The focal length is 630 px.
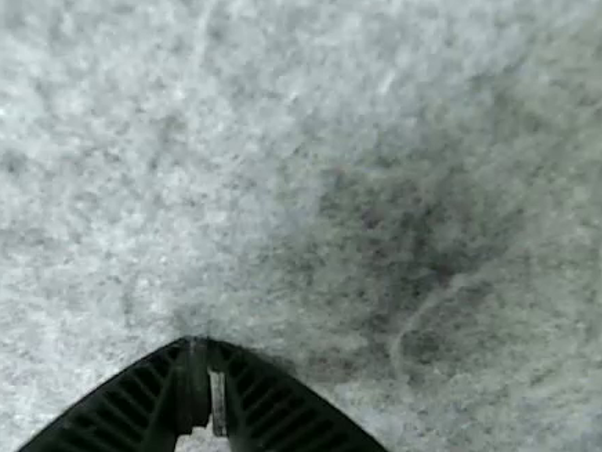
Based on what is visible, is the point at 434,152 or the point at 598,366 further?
the point at 598,366

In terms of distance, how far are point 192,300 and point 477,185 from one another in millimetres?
62

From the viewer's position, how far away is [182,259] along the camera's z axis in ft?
0.42

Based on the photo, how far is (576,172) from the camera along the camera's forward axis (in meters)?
0.12

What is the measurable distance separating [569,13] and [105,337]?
0.361 feet

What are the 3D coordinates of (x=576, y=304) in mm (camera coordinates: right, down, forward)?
(57, 17, 138)

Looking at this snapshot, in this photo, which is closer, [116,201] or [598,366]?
[116,201]

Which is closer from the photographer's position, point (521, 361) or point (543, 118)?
point (543, 118)

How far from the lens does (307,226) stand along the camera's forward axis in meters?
0.13

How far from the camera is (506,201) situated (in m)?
0.13

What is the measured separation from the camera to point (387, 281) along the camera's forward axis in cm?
13.4

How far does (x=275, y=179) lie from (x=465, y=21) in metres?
0.04

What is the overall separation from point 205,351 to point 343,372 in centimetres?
3.6

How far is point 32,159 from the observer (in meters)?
0.12

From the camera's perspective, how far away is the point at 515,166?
0.12 metres

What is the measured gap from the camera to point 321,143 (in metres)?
0.12

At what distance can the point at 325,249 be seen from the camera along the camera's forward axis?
130mm

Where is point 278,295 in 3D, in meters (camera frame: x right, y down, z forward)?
(-0.005, 0.015, 0.134)

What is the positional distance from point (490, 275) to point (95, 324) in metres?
0.09

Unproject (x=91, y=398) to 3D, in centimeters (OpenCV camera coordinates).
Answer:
(-3.5, 2.9, 10.3)

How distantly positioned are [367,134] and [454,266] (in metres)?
0.03
